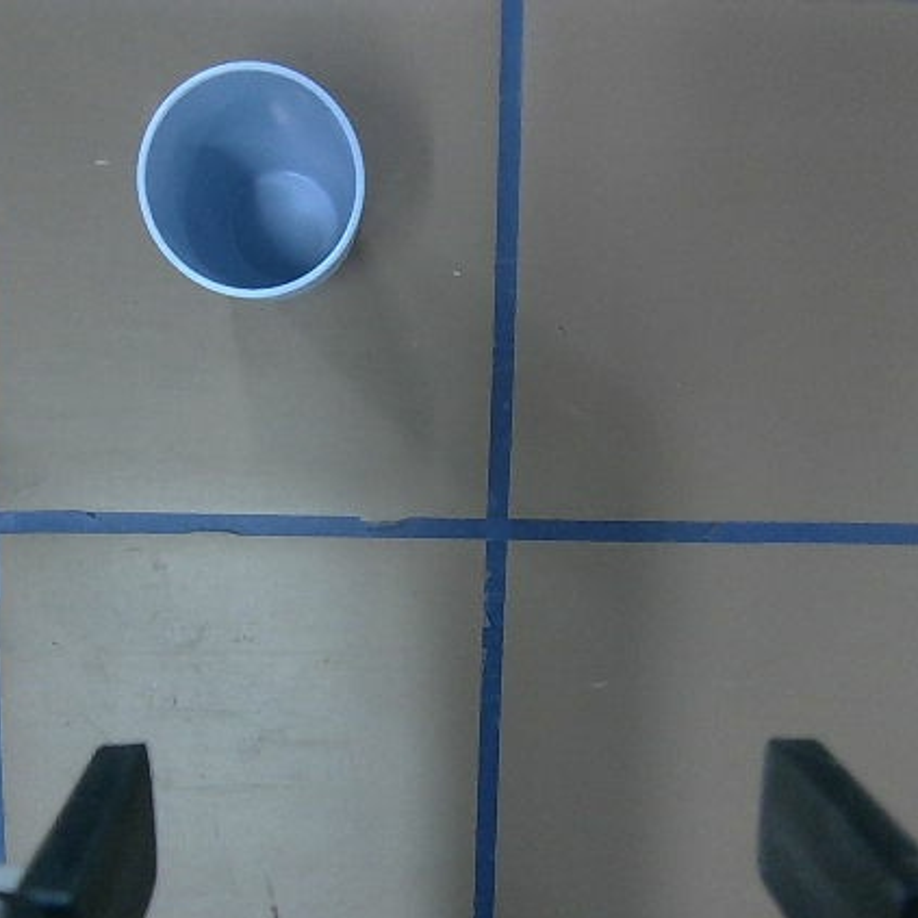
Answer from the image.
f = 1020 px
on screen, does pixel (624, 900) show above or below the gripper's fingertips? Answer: Below
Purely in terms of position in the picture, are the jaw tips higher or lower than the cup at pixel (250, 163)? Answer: Lower
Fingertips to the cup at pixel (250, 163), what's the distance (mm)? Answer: Around 339 mm
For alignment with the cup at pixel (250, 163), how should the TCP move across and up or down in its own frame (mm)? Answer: 74 mm to the left, then 129 mm up
